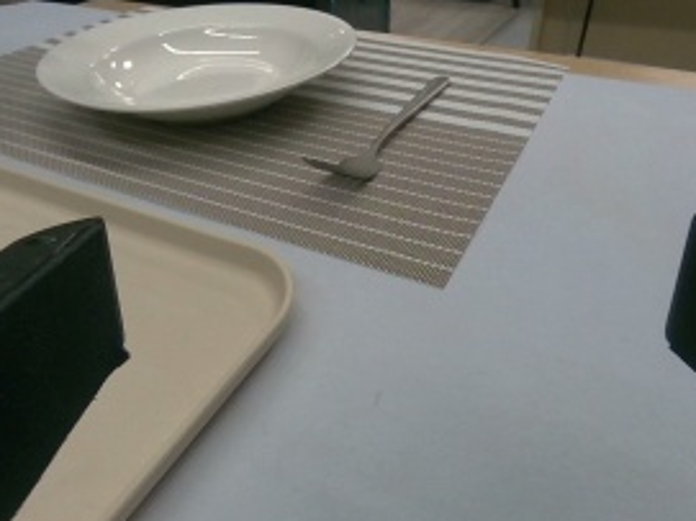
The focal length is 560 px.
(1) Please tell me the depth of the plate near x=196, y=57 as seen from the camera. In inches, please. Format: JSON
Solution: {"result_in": 17.2}
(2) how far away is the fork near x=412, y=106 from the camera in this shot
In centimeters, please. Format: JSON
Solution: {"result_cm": 37.1}
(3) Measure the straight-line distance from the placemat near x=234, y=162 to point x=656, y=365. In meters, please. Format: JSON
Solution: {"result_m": 0.235}
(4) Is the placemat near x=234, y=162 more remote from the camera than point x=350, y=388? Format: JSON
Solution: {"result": true}
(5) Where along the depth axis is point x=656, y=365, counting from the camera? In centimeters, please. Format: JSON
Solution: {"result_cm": 19.6}
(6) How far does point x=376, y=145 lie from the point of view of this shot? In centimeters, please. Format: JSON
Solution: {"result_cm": 33.0}
